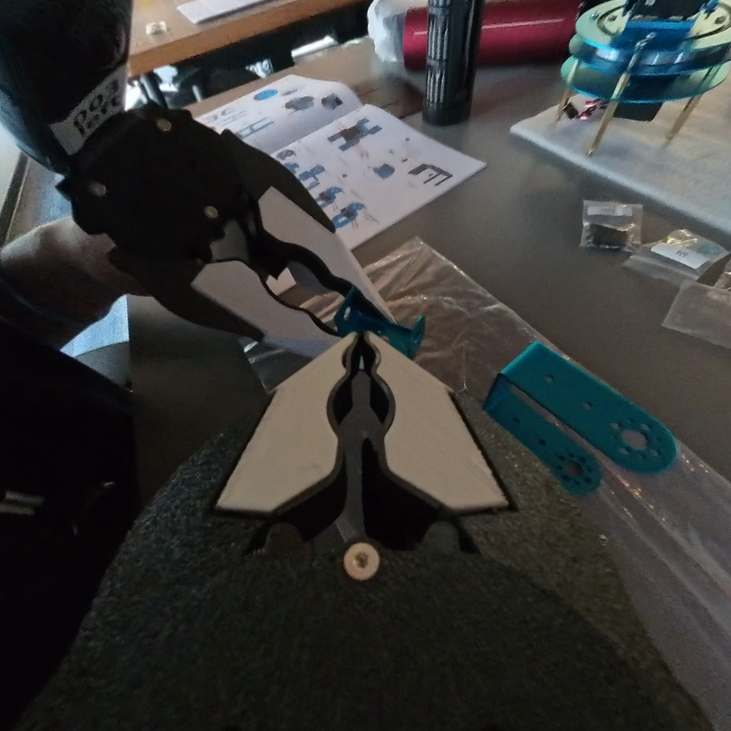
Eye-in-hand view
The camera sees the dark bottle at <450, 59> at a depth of 309 mm.
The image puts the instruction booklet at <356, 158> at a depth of 346 mm.
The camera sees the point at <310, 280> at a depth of 199 mm.
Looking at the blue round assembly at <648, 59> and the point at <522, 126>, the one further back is the point at <522, 126>.
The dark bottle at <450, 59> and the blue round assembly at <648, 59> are 170 mm apart.
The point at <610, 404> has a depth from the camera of 124 mm.
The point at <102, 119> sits 125 mm from the camera.
